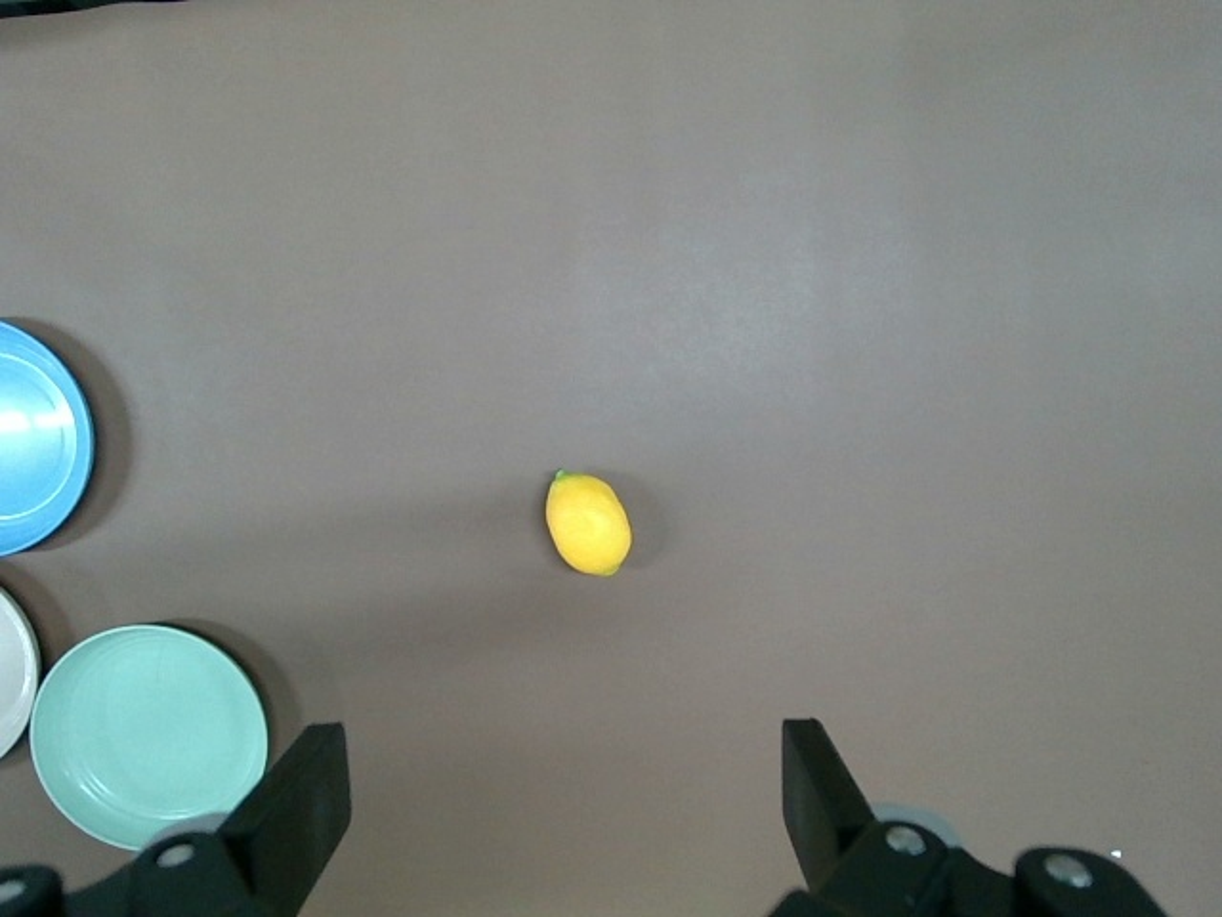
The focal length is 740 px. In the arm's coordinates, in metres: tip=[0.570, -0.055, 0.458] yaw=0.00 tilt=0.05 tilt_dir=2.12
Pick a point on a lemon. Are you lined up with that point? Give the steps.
Lemon: at (587, 520)
Where the gripper would land: (609, 496)
Error right in the image ≈ -0.018 m
Error up in the image ≈ -0.017 m
Image right, in the arm's axes = (cos(yaw), sin(yaw)) = (cos(0.00), sin(0.00)) = (1.000, 0.000)
Image up, in the arm's axes = (-sin(yaw), cos(yaw)) = (0.000, 1.000)
Move = error right · image right + error up · image up = -0.018 · (1.000, 0.000) + (-0.017) · (0.000, 1.000) = (-0.018, -0.017) m
Goal = tip + move = (0.570, -0.055) + (-0.018, -0.017) = (0.552, -0.072) m
Distance to move = √((-0.018)² + (-0.017)²) = 0.025 m
Lined up (within 0.02 m)? 0.025 ≥ 0.02, so no
